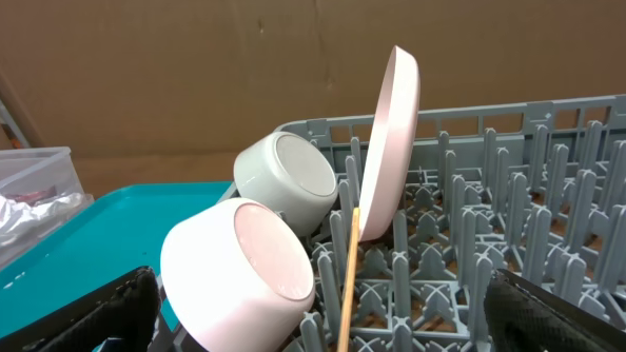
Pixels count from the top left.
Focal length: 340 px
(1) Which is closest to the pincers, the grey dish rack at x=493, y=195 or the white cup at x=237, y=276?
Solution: Nearer: the white cup
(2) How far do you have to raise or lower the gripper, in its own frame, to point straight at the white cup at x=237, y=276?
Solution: Down by 7.8 cm
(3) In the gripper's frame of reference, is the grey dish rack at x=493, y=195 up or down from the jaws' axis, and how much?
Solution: Down by 11.6 cm
